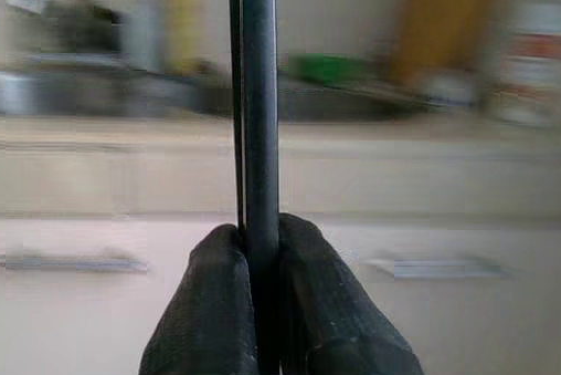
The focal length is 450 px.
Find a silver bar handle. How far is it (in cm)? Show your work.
Location: (400, 268)
Edge pixels: (376, 268), (504, 268)
Size in the image = 504 - 376 = 128 px
True size: about 15.0 cm
Depth = focal length * true size / size in the image = 450 * 15.0 / 128 = 52.7 cm
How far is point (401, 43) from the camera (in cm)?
83.2
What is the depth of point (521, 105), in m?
0.543
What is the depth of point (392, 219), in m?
0.486
